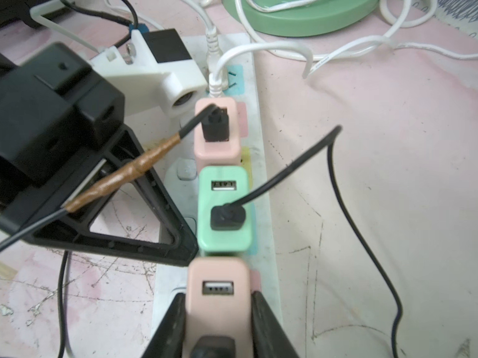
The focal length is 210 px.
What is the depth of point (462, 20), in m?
0.251
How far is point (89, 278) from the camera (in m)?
0.163
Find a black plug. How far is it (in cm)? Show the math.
Position in the image: (211, 354)
Endpoints: (190, 355), (235, 355)
Size in pixels = 235 - 190 = 45 px
Actual size ≈ 1.5 cm
Distance from the camera = focal length * actual size / size in pixels = 210 * 1.5 / 45 = 7.0 cm
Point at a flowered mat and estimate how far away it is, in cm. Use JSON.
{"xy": [406, 195], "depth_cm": 17.6}
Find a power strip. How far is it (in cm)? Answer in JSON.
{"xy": [266, 266], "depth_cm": 13.1}
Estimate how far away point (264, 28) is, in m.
0.249
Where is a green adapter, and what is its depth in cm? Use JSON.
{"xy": [224, 240], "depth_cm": 9.0}
